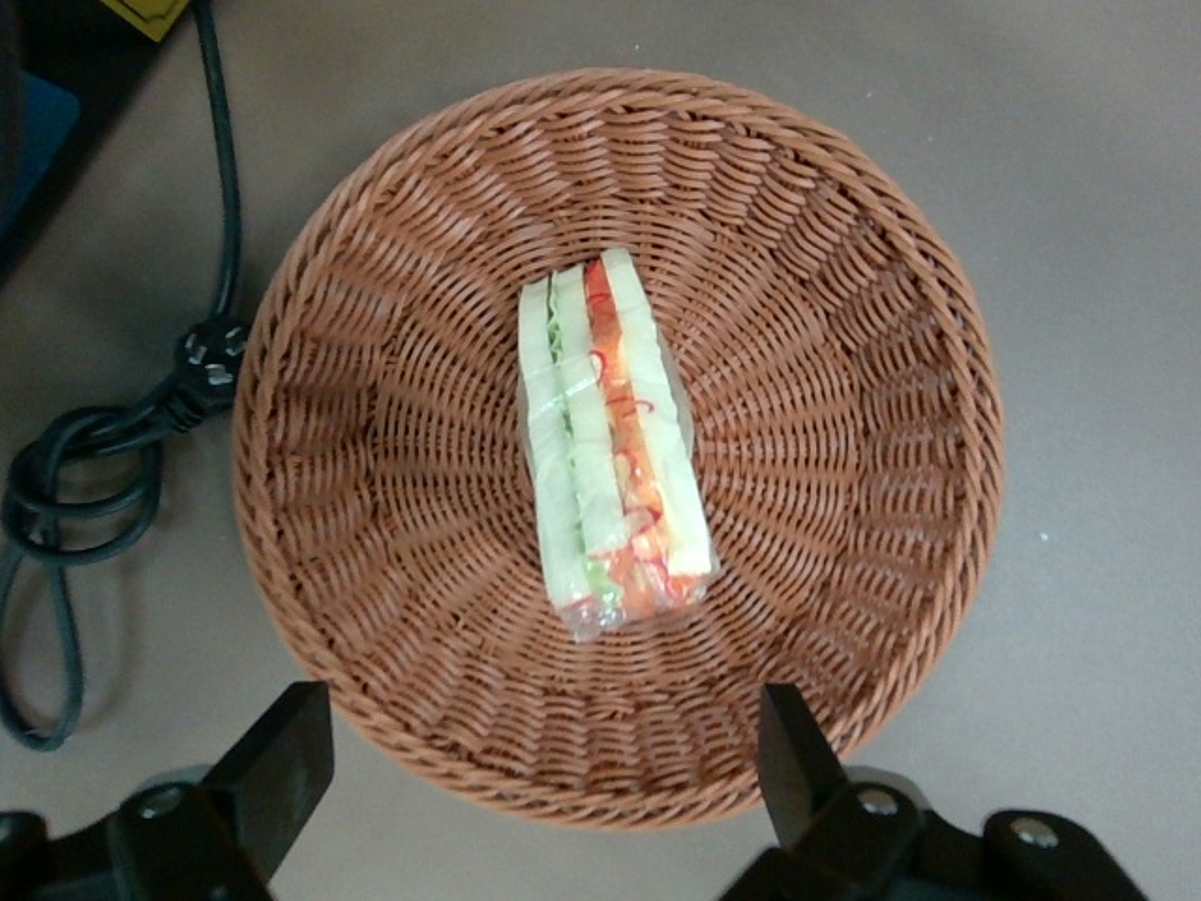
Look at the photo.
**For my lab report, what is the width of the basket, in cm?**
29.0 cm

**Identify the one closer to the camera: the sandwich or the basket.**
The sandwich

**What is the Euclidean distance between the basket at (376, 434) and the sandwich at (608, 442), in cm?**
13.8 cm

